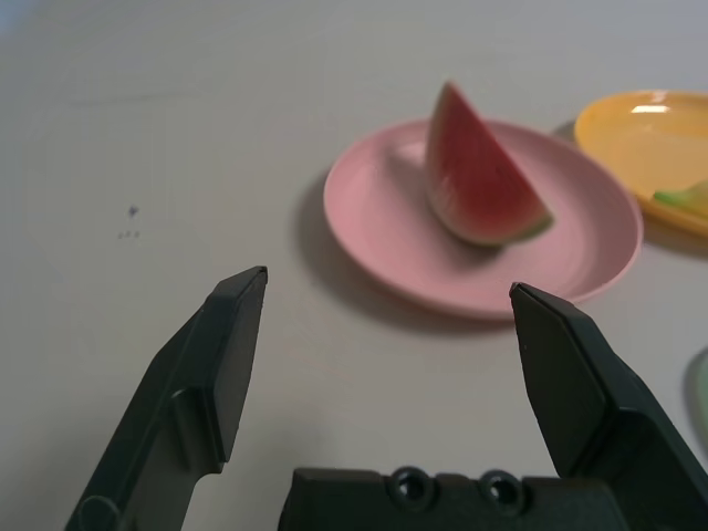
Grasp planning: width of the watermelon at 480,194? Answer: 5.4 centimeters
At what distance from the camera does the watermelon at 480,194 appear? Answer: 26.3 centimeters
